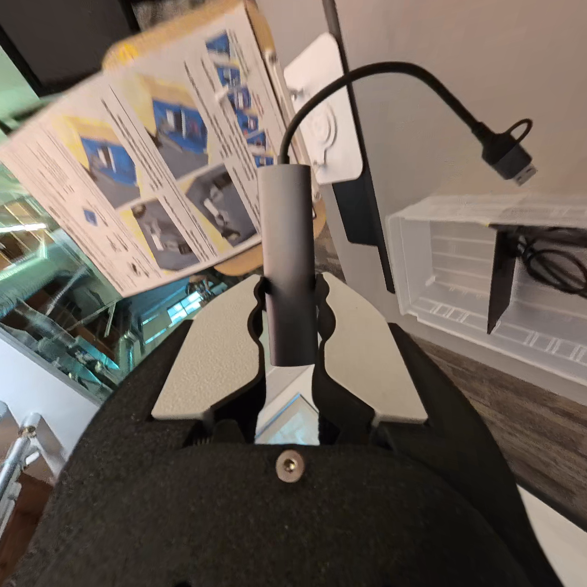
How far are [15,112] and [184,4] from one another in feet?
13.82

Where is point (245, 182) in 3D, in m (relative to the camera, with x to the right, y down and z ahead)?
(-0.079, -0.185, 0.409)

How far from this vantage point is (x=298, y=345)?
13.9 centimetres

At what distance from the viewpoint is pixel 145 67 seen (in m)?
0.32

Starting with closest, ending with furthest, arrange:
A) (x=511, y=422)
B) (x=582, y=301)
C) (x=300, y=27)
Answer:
(x=582, y=301)
(x=300, y=27)
(x=511, y=422)

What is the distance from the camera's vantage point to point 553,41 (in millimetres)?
241

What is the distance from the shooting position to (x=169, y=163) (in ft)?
1.22

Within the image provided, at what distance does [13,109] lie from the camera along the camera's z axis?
3.70m

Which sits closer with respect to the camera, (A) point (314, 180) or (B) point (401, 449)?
(B) point (401, 449)

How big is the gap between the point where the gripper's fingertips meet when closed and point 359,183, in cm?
46.2

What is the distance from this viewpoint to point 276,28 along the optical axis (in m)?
0.46

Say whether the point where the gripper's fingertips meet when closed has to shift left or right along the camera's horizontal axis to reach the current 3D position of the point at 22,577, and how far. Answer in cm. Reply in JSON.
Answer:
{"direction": "left", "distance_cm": 4.2}

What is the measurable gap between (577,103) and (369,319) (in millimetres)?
366

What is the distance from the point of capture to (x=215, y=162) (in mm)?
386

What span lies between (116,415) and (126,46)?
45.3 centimetres

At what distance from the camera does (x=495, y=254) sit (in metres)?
0.32

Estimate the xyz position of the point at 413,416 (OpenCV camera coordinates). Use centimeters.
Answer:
(3.0, 3.1, 6.3)

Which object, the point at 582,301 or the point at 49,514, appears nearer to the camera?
the point at 49,514

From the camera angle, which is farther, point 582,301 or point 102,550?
point 582,301

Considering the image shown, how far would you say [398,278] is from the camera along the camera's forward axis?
45.7 centimetres

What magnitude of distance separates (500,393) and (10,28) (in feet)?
8.26

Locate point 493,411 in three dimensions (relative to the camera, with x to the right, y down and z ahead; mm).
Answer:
(1398, 820, 1718)

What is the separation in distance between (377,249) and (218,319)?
56.3 centimetres

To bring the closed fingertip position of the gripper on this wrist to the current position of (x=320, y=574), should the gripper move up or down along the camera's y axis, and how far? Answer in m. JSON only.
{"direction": "down", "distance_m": 0.051}

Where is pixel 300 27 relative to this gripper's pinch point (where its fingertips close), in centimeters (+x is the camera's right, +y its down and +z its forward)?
(1.3, -45.1, 28.1)

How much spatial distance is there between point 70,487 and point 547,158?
465 millimetres

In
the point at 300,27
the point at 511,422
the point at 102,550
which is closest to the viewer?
the point at 102,550
